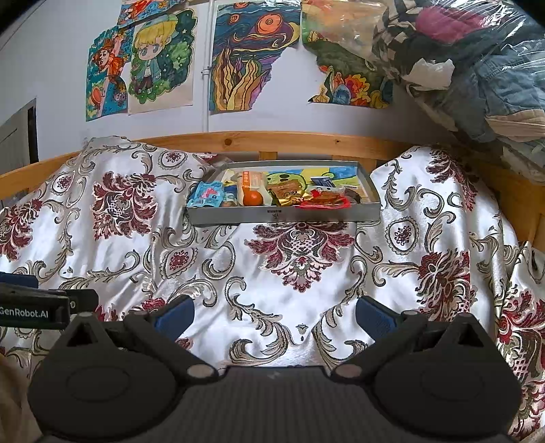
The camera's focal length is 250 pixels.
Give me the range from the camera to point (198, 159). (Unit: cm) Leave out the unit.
56.7
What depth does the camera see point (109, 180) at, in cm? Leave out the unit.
41.9
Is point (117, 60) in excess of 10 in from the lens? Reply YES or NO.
YES
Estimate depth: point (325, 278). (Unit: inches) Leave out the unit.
13.6
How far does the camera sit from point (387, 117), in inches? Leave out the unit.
23.3
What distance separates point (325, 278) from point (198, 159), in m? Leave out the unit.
0.416
